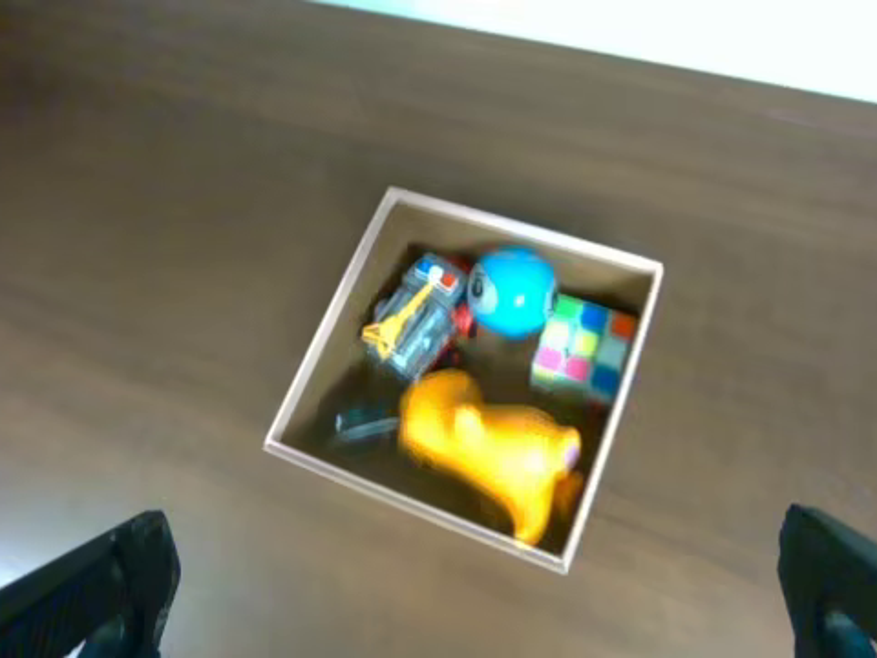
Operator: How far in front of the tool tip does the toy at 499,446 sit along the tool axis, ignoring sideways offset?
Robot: 21.3 cm
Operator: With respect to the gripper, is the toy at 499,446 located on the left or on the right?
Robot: right
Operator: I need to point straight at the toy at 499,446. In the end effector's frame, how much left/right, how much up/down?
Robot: right by 2.1 cm / down by 13.5 cm
